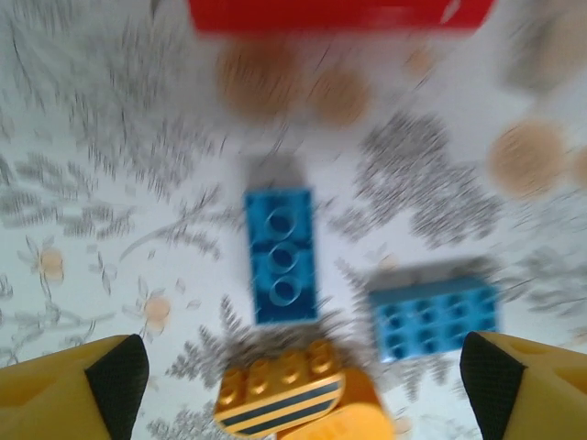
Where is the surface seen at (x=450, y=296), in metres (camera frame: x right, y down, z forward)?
(0.077, 0.038, 0.178)

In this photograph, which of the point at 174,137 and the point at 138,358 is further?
the point at 174,137

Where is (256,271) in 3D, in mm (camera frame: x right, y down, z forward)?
(-19, 24, 165)

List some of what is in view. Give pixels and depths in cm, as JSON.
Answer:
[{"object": "blue brick", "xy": [282, 256], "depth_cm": 16.5}]

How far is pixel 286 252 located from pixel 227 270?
0.04 metres

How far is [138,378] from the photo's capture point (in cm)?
9.0

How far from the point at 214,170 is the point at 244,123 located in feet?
0.09

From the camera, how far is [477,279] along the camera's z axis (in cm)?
19.3

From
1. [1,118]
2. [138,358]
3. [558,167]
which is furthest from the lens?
[558,167]

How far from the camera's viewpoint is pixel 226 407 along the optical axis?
0.548ft

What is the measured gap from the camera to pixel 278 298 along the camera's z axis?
16.8 cm

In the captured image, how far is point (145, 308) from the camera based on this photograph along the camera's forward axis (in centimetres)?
18.7

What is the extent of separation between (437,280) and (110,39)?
8.07 inches

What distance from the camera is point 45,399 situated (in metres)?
0.06

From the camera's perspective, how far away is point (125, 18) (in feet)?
0.54

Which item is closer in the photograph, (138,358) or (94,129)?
(138,358)

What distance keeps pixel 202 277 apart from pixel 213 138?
0.07 meters

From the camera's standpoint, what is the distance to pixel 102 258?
18.2 cm
